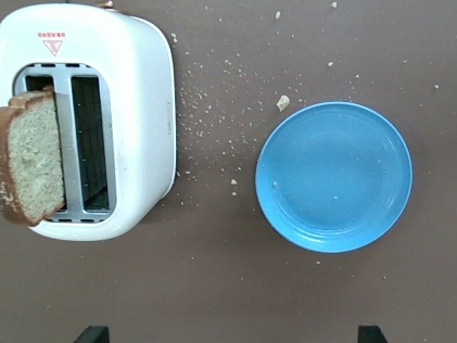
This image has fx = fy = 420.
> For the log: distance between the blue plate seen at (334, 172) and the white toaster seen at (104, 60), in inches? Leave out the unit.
12.2
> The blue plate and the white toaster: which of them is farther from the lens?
blue plate
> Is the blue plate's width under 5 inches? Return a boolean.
False
